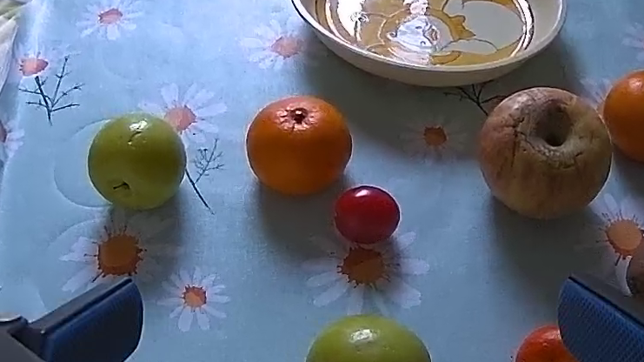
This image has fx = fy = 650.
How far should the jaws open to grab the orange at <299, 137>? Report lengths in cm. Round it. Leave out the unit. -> 6
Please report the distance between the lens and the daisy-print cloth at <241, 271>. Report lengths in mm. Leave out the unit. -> 330
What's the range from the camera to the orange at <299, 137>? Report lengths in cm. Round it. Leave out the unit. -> 34
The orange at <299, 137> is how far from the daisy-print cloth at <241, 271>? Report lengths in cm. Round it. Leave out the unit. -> 8
